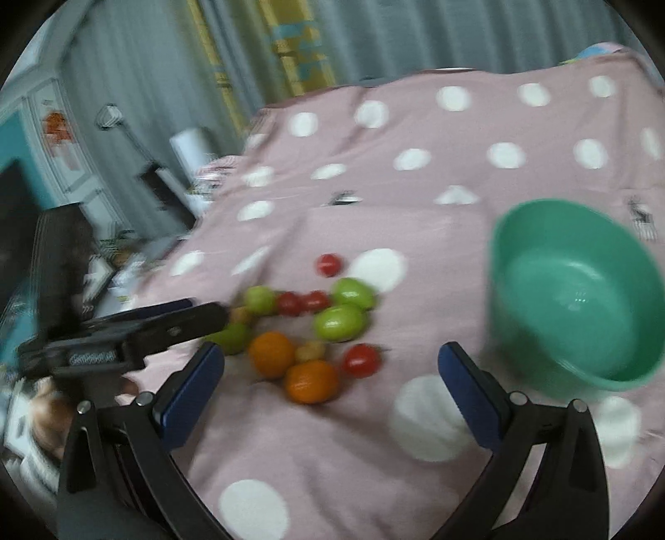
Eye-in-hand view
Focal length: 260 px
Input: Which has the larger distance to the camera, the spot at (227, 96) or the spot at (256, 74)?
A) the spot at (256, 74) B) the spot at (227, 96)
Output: B
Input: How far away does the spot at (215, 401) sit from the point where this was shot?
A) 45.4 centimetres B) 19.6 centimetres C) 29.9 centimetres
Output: B
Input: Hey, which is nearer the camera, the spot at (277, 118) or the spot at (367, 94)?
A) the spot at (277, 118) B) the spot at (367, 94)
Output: B
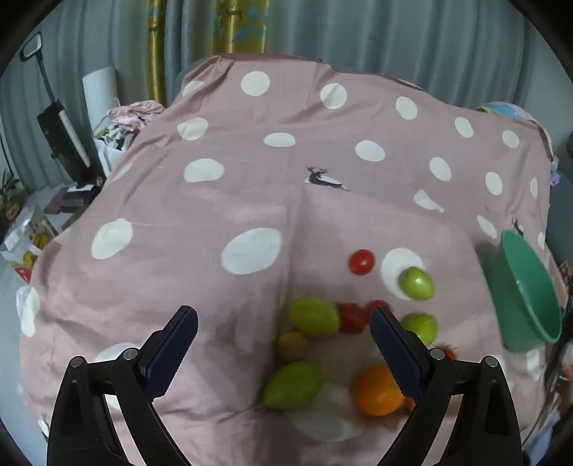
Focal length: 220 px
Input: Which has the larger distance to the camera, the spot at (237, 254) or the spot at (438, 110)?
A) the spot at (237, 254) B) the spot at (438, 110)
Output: B
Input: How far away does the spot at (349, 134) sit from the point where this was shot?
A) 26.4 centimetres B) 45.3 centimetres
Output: B
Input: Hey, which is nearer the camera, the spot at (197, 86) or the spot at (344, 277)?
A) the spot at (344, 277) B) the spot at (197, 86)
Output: A
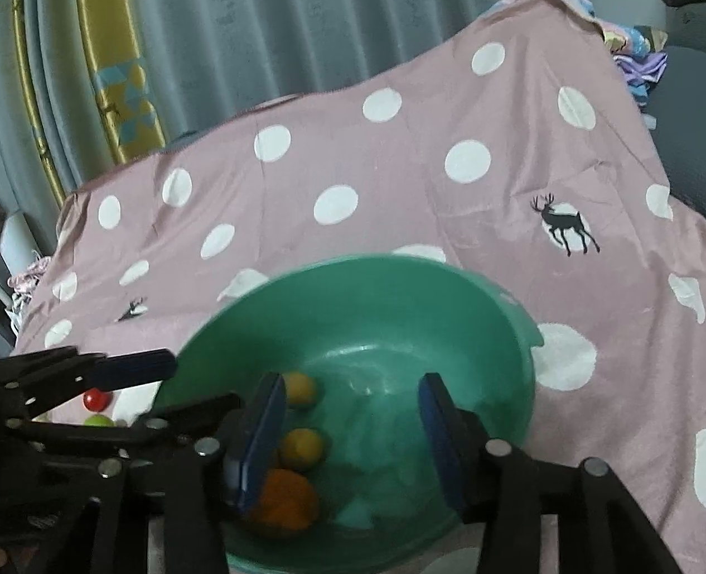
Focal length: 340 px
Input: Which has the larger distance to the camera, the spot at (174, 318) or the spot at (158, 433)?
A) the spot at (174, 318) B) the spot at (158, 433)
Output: A
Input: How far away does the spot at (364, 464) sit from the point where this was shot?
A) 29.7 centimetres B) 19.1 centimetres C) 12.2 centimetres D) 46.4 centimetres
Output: B
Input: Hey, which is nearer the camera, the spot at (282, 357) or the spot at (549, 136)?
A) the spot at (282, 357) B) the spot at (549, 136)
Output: A
